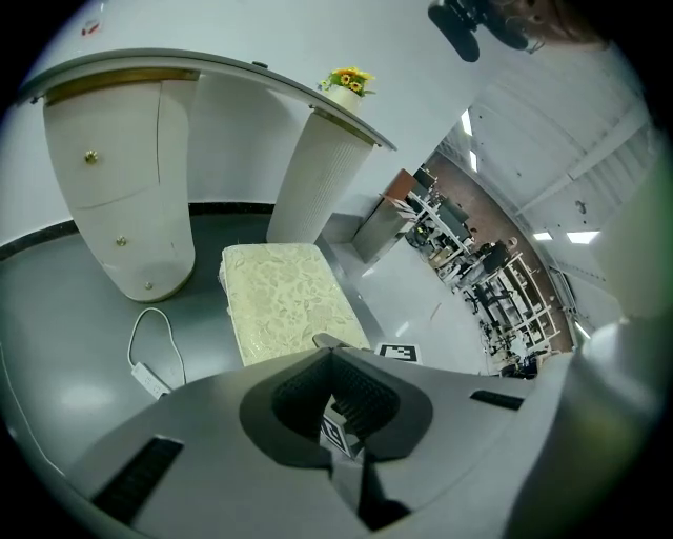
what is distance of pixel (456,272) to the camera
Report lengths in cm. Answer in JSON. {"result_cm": 272.7}
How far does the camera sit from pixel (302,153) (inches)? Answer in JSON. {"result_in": 20.2}
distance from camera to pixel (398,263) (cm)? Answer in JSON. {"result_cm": 227.8}
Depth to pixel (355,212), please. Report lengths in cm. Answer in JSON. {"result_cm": 160.5}
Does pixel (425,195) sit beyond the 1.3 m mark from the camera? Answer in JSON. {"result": true}
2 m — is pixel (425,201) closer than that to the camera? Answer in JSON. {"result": false}
